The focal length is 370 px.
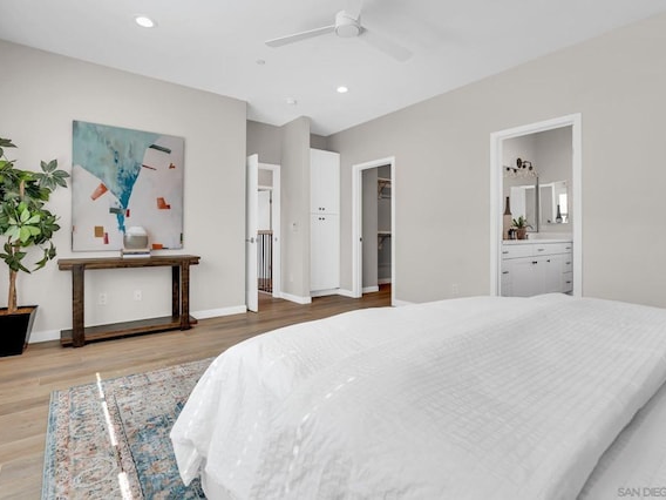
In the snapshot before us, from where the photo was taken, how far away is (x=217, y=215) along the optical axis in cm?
429

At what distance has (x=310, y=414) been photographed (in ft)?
2.41

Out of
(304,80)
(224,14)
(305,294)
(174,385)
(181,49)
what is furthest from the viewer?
(305,294)

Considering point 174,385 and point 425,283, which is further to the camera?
point 425,283

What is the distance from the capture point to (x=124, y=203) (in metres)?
3.67

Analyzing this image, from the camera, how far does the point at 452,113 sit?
4192mm

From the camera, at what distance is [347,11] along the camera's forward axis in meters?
2.55

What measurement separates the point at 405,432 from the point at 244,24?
10.4 ft

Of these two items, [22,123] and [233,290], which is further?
[233,290]

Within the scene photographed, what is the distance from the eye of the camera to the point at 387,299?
18.0 ft

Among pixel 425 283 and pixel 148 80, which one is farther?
pixel 425 283

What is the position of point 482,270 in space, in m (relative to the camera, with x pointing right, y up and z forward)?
(1.60, -0.22, 3.93)

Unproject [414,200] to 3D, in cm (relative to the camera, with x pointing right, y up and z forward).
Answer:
(103, 63, 464)

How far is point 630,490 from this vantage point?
0.51 meters

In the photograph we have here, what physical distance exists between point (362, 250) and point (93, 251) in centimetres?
389

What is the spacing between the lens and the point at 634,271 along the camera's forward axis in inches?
114

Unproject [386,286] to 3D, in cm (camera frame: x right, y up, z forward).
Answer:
(99, -69, 682)

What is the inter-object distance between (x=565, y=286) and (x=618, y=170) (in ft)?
7.87

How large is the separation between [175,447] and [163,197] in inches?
126

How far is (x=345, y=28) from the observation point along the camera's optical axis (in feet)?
8.68

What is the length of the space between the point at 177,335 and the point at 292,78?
285 centimetres

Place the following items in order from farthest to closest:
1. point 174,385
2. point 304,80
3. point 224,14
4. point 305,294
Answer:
point 305,294 → point 304,80 → point 224,14 → point 174,385

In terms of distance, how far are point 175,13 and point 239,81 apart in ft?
3.96
